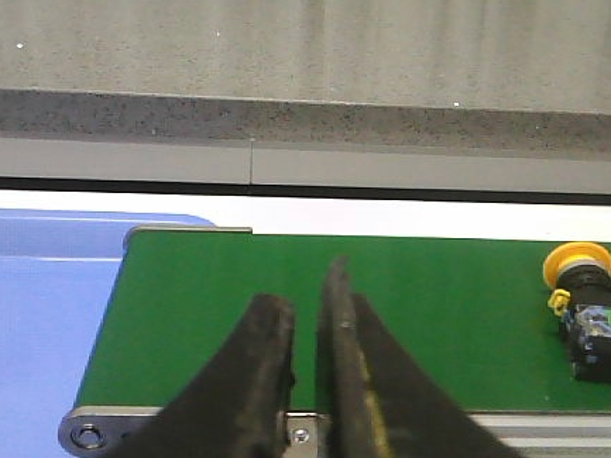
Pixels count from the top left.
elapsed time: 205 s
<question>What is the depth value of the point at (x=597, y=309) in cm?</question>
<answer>35.2</answer>
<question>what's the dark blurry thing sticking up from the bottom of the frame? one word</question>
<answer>gripper</answer>
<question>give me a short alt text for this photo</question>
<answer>blurry gripper over a green panel</answer>
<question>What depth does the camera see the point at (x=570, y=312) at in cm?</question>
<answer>36.2</answer>
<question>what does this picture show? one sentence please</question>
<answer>a flat green panel with metal edging sits on a light blue surface, with a blurry dark gripper in front and a black and yellow object at the right edge.</answer>
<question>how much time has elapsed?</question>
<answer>205 seconds</answer>
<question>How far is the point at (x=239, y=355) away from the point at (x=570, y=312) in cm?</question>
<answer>30.6</answer>
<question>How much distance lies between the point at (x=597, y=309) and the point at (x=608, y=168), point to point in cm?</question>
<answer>32.1</answer>
